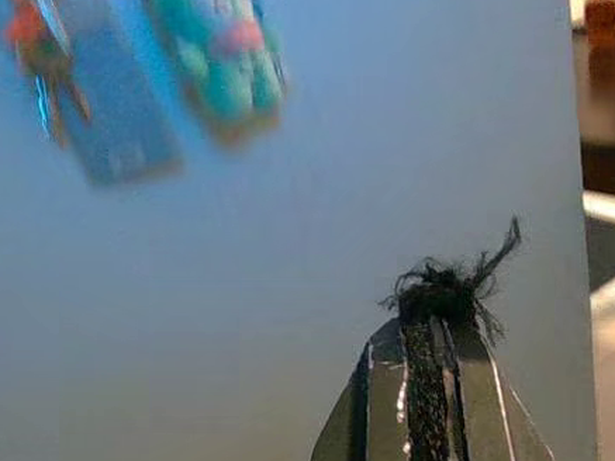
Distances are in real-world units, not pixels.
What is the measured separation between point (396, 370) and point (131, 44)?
0.915 ft

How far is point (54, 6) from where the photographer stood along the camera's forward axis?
29.4 centimetres

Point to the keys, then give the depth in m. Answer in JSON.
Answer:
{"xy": [33, 56], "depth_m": 0.298}

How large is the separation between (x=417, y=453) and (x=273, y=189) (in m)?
0.305

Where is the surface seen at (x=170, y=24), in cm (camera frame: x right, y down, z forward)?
(-7.4, -11.3, 31.7)

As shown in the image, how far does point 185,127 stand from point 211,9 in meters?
0.068

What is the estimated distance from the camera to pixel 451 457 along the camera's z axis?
7.1cm

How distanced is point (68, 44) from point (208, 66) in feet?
0.242

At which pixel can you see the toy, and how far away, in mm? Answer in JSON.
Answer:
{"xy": [216, 42], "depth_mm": 329}

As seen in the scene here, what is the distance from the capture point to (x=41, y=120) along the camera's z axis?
310 millimetres

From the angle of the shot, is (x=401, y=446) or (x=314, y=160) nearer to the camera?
(x=401, y=446)

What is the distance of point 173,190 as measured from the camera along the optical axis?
0.347 m

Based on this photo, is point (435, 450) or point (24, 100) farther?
point (24, 100)

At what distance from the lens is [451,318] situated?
3.80 inches

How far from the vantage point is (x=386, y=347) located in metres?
0.093

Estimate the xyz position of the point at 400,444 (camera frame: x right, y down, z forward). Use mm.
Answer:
(12, 28, 73)

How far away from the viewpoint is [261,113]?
354 millimetres

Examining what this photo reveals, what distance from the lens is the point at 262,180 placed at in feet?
1.199
